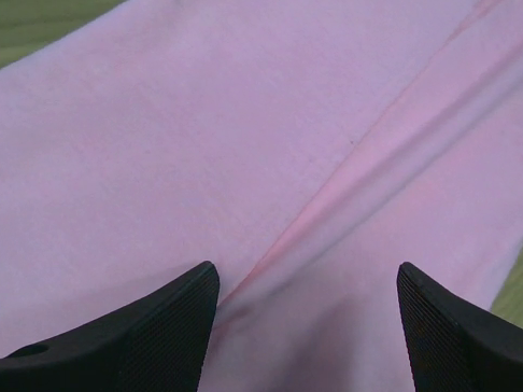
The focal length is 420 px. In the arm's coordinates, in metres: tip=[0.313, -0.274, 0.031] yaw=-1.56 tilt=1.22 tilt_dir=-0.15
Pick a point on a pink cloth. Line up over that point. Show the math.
Pink cloth: at (306, 124)
Where the gripper would land: (280, 285)
Gap right in the picture ≈ 0.010 m
Gap up in the picture ≈ 0.076 m
Picture right, in the arm's axes = (cos(yaw), sin(yaw)) = (cos(-1.56), sin(-1.56)) = (0.011, -1.000)
Picture up, in the arm's axes = (-sin(yaw), cos(yaw)) = (1.000, 0.011)
Move = gap right · picture right + gap up · picture up = 0.010 · (0.011, -1.000) + 0.076 · (1.000, 0.011) = (0.076, -0.009) m
Goal = tip + move = (0.313, -0.274) + (0.076, -0.009) = (0.389, -0.283) m
Distance to move = √(0.076² + (-0.009)²) = 0.077 m
Already lined up (within 0.02 m)? 0.077 ≥ 0.02, so no
